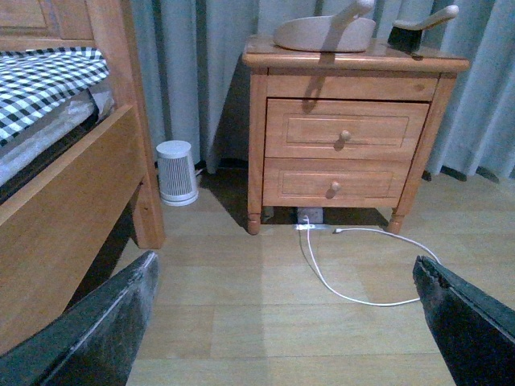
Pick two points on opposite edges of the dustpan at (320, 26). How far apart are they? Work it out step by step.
Actual size ≈ 20.7 cm
Edges: (280, 26), (374, 26)
Apparent size = 374 - 280 = 94 px
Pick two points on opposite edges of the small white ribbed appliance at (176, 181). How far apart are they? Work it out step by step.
Actual size ≈ 20.2 cm
Edges: (171, 141), (180, 205)
Apparent size = √((180 - 171)² + (205 - 141)²) = 65 px
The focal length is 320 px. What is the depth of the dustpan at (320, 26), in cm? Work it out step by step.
Depth = focal length × actual size / apparent size = 320 × 20.7 / 94 = 70.5 cm
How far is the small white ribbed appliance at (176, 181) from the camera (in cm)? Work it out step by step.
Depth = focal length × actual size / apparent size = 320 × 20.2 / 65 = 99.4 cm
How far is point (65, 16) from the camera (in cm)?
59.3
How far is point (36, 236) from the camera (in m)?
0.360
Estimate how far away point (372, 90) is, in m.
0.720
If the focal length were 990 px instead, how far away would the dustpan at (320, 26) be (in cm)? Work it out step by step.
Depth = focal length × actual size / apparent size = 990 × 20.7 / 94 = 218.0 cm
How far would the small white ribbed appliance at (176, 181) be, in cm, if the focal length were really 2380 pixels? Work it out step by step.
Depth = focal length × actual size / apparent size = 2380 × 20.2 / 65 = 739.6 cm
